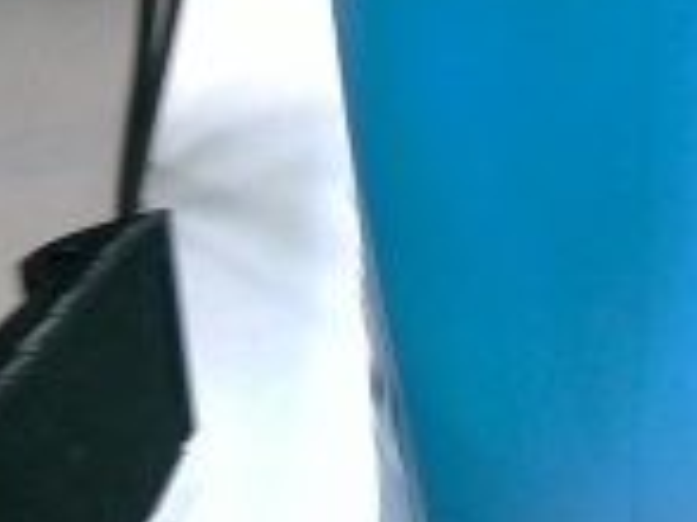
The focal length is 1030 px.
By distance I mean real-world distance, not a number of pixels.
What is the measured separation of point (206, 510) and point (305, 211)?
0.12 m

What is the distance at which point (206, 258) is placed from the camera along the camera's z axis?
13.21 inches

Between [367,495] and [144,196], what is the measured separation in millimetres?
152

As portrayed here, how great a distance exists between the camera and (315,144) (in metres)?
0.37

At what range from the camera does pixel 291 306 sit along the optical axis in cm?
31.4

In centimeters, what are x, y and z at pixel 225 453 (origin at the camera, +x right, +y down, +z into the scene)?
(-3.0, 4.9, 27.6)

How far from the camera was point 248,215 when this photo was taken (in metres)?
0.35

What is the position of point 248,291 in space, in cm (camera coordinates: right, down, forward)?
(-2.9, 0.9, 32.0)

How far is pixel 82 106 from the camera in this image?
1.94m

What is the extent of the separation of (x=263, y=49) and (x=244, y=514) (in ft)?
0.73

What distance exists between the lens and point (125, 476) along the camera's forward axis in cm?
9.1

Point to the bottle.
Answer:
[609, 177]

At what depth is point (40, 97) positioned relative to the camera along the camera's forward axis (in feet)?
6.50

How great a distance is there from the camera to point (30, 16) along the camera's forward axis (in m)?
2.24
